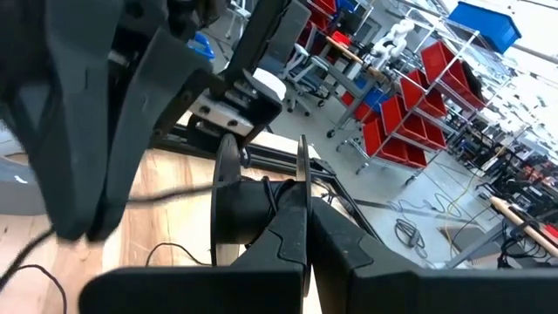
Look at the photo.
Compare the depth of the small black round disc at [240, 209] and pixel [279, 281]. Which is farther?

The small black round disc at [240, 209]

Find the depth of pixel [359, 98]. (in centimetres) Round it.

Approx. 350 centimetres

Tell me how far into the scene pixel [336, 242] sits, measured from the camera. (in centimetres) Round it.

Approx. 7 centimetres

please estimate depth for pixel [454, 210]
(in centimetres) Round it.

Approx. 398 centimetres

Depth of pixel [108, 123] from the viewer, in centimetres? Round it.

Approx. 9 centimetres

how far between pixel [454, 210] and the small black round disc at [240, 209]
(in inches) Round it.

Approx. 183 inches

